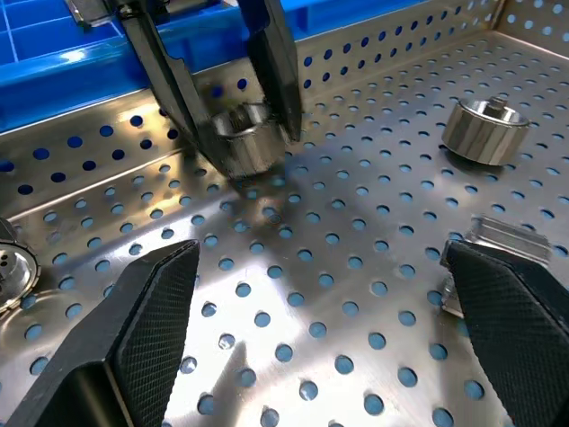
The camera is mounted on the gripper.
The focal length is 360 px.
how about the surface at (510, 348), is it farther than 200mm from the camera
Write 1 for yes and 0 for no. 0
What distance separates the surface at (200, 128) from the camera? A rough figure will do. ~146mm.
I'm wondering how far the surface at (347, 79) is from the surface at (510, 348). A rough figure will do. ~213mm.
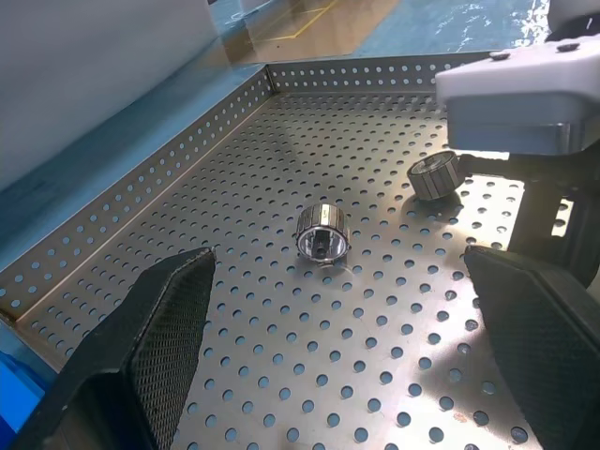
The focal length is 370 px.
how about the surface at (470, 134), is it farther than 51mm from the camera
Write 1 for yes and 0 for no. 1
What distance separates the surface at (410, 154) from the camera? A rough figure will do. ~315mm.
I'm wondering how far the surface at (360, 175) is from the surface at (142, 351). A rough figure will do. ~272mm.
